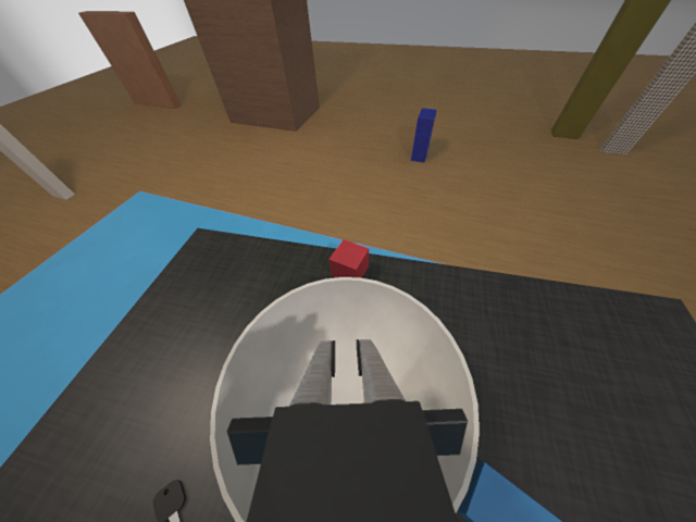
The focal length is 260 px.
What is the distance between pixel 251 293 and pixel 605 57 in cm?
236.3

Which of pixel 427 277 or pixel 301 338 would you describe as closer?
pixel 301 338

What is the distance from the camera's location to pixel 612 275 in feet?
3.734

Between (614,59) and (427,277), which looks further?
(614,59)

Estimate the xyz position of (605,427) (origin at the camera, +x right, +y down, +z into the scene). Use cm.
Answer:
(21.8, 14.1, 21.8)

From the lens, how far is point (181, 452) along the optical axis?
22.0cm

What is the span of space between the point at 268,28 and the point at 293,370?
2.130 m

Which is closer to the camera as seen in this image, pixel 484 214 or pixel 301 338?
pixel 301 338

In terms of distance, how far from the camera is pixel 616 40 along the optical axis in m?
1.450

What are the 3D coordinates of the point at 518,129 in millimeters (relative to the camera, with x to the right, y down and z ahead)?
(1302, -1002, 1971)

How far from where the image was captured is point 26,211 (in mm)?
1597

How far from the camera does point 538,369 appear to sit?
249 millimetres

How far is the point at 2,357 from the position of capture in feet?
0.923

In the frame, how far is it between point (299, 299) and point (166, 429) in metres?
0.165

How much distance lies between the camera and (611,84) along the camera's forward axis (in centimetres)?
158.3

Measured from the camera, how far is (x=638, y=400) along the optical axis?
0.229 metres

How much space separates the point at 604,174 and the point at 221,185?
2.407 m
